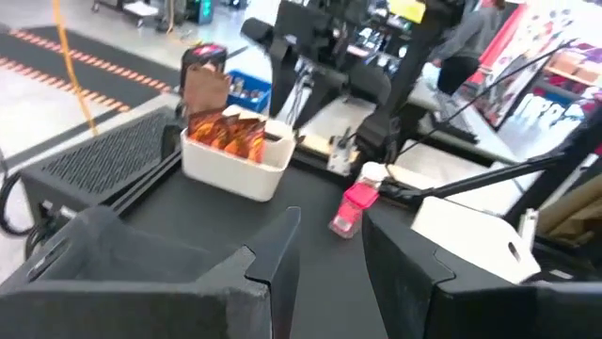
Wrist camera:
farther object (the spot at pixel [330, 77] | the spot at pixel [460, 225]): the spot at pixel [460, 225]
range to the spot at pixel [148, 64]: 306 centimetres
depth at the spot at pixel [505, 119]: 408 centimetres
closer to camera (the spot at pixel [272, 298] vs the spot at pixel [64, 68]): the spot at pixel [272, 298]
